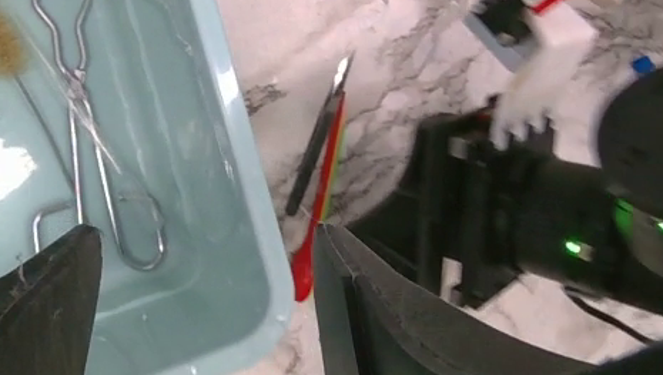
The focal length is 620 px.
Compare the depth of the spot at x=204, y=7 and the spot at x=518, y=83; which is closer to the camera?
A. the spot at x=518, y=83
B. the spot at x=204, y=7
B. the spot at x=204, y=7
The spot at x=103, y=101 nearer to the lens than the spot at x=589, y=305?
A. No
B. Yes
B. Yes
Which object lies further away from the lens, the spot at x=456, y=321 or the spot at x=211, y=33?
A. the spot at x=456, y=321
B. the spot at x=211, y=33
B. the spot at x=211, y=33
Give me the range from the camera to the spot at x=248, y=211.
A. 102 mm
B. 162 mm
C. 257 mm
D. 408 mm
C. 257 mm
